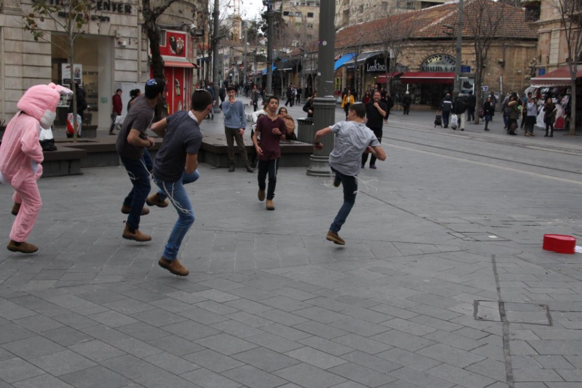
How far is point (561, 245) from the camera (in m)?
7.352
